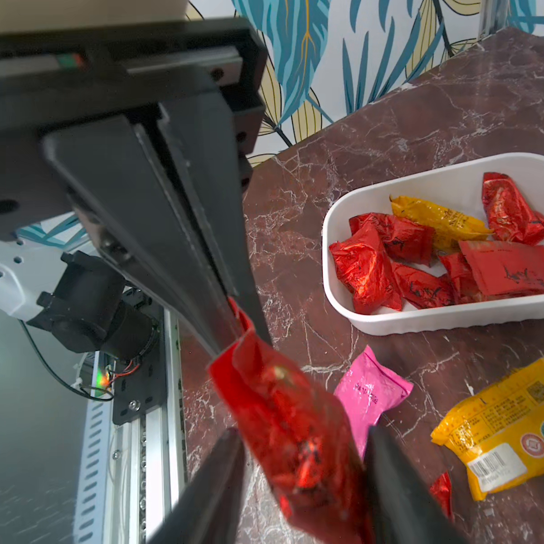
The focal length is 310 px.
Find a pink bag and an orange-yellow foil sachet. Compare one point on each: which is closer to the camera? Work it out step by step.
Pink bag: pixel (372, 390), depth ≈ 26.8 cm
Orange-yellow foil sachet: pixel (514, 431), depth ≈ 23.1 cm
Compare the depths: 23.1 < 26.8
Closer to the camera: orange-yellow foil sachet
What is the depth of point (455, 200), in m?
0.367
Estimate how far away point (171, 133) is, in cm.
8.4
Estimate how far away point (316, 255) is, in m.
0.425
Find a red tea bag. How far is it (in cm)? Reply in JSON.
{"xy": [405, 236], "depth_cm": 33.1}
